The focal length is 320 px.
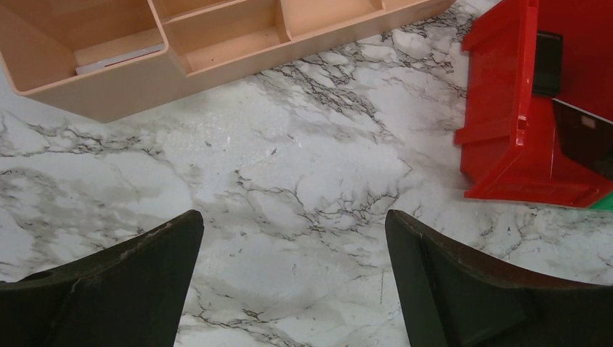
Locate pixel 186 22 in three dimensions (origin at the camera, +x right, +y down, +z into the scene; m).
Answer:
(-0.081, -0.102, 0.213)

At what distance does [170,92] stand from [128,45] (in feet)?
0.196

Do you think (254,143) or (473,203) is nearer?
(254,143)

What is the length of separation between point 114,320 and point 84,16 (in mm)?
228

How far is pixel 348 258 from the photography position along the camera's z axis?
28.2cm

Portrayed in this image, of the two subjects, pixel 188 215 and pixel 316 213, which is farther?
pixel 316 213

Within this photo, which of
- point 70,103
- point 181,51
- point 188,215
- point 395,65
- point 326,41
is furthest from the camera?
point 395,65

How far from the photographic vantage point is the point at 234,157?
27.0 cm

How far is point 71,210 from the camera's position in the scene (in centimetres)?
25.2

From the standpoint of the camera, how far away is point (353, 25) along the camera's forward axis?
0.812 ft

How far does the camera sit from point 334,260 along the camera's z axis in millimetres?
281

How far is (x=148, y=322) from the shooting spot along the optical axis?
97 millimetres

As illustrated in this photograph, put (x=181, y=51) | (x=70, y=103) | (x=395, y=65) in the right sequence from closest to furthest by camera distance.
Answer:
(x=70, y=103) < (x=181, y=51) < (x=395, y=65)

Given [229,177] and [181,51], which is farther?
[229,177]

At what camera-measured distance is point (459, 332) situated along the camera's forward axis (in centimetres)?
7.9

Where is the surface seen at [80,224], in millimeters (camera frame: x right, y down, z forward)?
(-182, 41, 253)

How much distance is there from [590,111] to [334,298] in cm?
28.8

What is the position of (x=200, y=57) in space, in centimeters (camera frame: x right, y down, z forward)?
(-8.6, -9.5, 26.0)

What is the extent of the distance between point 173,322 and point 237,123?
0.603 feet

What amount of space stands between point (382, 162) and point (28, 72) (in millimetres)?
258

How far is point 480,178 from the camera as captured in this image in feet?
0.867

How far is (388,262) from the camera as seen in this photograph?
0.288 metres

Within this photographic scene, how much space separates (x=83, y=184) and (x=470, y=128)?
1.077 feet
